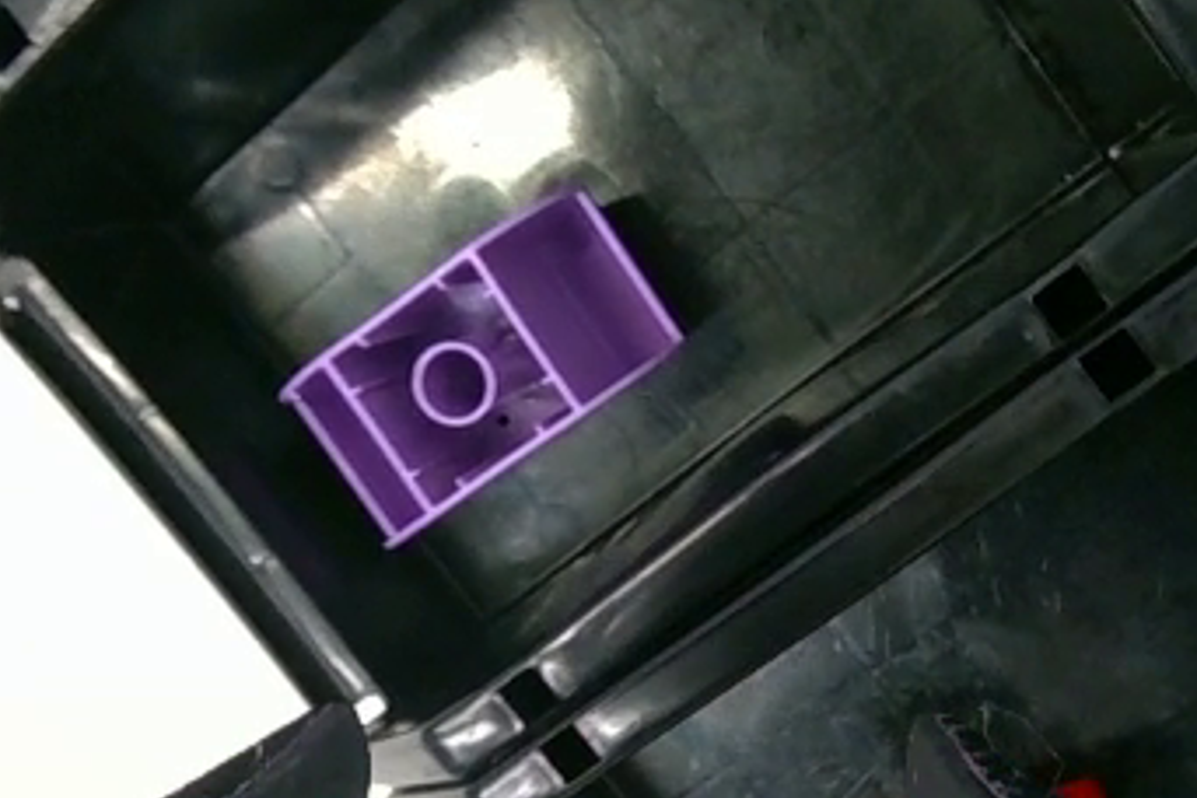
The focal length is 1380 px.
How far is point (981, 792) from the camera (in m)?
0.12
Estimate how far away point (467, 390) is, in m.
0.23
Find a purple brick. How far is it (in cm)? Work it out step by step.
Position in the image: (537, 323)
Opposite edges: (340, 465), (627, 260)
Apparent size = √((627 − 340)² + (465 − 260)²) = 353 px
Physical size ≈ 6.0 cm
Distance = focal length × physical size / apparent size = 1380 × 6.0 / 353 = 23.5 cm
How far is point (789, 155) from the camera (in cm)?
24.5
